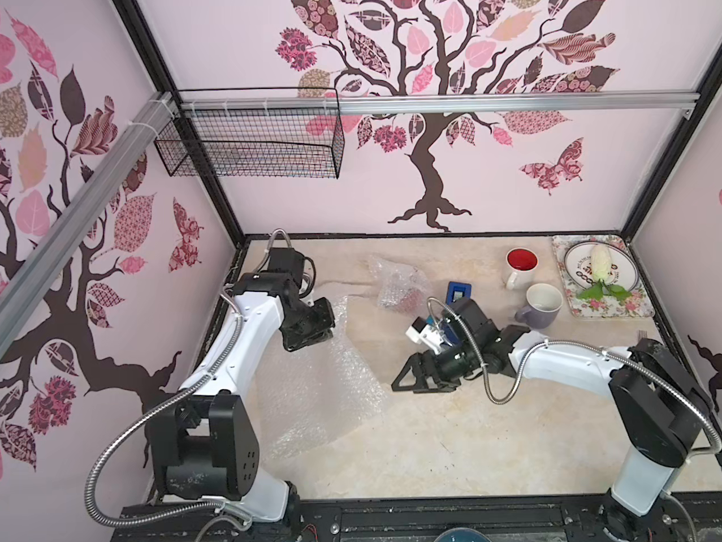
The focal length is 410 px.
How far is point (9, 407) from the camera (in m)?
0.567
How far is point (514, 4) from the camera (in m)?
0.808
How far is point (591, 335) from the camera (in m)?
1.003
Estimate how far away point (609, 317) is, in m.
1.041
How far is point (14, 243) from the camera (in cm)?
57.7
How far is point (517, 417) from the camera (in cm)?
88.5
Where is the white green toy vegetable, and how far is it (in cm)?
(601, 257), 112.7 cm
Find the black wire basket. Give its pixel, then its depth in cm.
(299, 133), 96.6 cm
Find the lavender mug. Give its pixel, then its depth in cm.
(543, 302), 104.7 cm
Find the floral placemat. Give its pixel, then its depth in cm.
(638, 303), 107.1 cm
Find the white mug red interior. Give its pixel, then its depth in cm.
(521, 263), 107.5 cm
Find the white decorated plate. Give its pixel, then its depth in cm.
(625, 271), 112.9 cm
